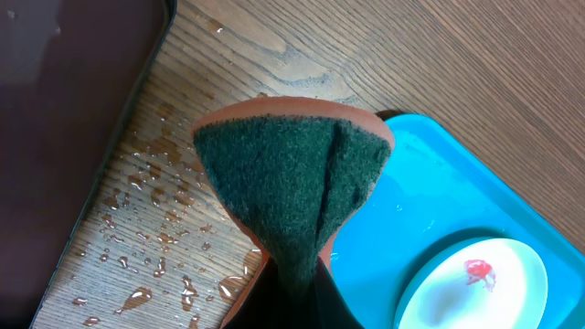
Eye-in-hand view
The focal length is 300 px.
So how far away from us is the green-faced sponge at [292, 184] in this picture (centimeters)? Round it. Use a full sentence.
The green-faced sponge at [292, 184] has a depth from the camera of 8 cm.
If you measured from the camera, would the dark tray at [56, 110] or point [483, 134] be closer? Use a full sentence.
Of point [483, 134] and the dark tray at [56, 110], the one nearer the lens is the dark tray at [56, 110].
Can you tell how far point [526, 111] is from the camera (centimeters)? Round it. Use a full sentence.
Looking through the camera, point [526, 111] is about 29 cm away.
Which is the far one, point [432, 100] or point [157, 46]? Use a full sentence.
Comparing point [157, 46] and point [432, 100], the more distant object is point [432, 100].
